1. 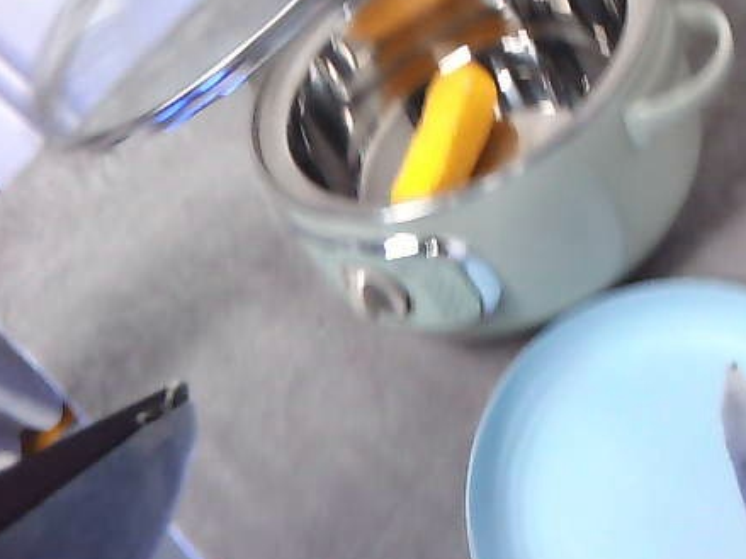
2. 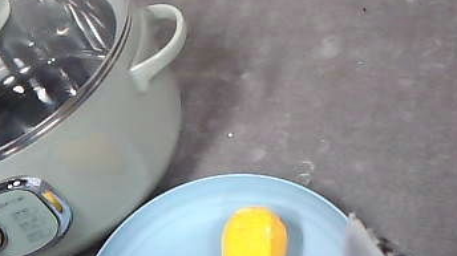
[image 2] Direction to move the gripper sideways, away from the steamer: right.
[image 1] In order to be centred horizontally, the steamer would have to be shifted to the left.
